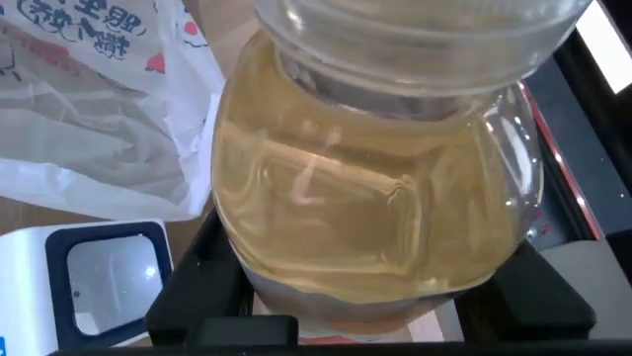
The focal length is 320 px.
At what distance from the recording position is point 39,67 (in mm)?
302

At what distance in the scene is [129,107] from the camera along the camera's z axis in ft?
1.274

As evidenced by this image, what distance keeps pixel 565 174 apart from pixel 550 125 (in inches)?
14.65

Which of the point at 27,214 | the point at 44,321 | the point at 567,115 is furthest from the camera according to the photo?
the point at 567,115

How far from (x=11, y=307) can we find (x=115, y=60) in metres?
0.268

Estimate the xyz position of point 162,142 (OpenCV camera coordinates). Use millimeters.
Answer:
(-197, -44, 412)

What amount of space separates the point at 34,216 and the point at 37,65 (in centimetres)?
15.1

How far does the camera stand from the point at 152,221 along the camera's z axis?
282mm

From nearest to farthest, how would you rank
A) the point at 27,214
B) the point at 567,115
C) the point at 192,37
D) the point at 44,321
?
1. the point at 44,321
2. the point at 27,214
3. the point at 192,37
4. the point at 567,115

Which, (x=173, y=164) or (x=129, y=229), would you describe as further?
(x=173, y=164)

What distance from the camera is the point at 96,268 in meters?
0.231

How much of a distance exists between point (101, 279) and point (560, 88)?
2673mm

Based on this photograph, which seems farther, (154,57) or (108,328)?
(154,57)

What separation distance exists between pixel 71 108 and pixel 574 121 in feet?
8.447

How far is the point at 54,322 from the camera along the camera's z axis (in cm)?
19.6

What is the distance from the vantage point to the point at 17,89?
27.7 centimetres

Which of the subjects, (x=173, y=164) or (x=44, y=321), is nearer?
(x=44, y=321)

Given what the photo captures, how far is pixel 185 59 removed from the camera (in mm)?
376

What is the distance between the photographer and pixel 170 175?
1.294 feet

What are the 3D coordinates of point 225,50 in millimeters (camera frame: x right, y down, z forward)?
(-178, -252, 636)

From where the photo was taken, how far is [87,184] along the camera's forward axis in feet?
0.764

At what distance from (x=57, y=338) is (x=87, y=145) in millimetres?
194

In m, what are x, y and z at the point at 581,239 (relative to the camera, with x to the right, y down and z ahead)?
(1.553, 0.366, 1.827)
